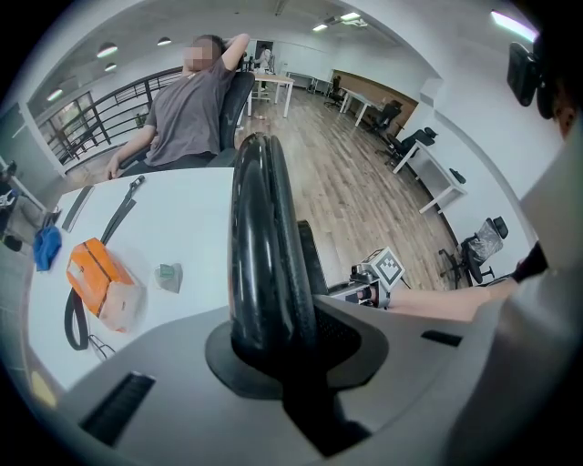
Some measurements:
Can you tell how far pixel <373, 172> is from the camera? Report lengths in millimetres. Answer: 1961 millimetres.
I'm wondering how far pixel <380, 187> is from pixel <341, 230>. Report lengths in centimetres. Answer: 117.6 centimetres.
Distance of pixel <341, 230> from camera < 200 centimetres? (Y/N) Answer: Y.
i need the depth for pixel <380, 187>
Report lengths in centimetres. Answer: 178.6 centimetres.
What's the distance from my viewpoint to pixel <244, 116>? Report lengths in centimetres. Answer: 214.9 centimetres.
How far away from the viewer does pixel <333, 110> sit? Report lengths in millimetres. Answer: 3568 millimetres.
